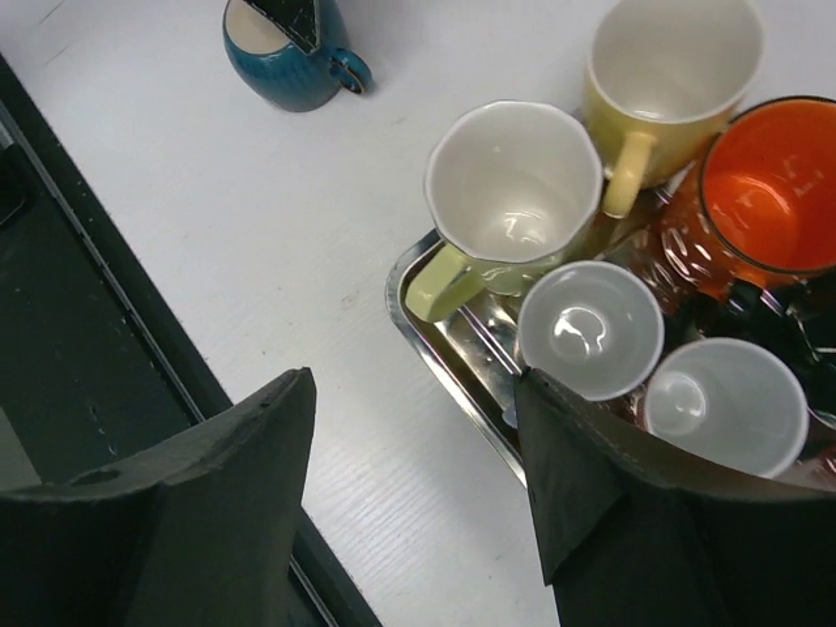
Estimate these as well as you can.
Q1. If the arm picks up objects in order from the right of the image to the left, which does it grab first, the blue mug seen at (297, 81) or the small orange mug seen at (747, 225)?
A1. The small orange mug

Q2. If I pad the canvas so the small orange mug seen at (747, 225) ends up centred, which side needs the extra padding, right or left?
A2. Right

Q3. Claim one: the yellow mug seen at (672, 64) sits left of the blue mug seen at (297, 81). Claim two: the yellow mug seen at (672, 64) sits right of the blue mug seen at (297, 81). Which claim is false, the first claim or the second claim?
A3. The first claim

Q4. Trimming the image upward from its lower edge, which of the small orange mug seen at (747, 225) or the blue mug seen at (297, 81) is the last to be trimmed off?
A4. The blue mug

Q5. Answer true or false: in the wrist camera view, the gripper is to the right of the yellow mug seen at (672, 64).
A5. False

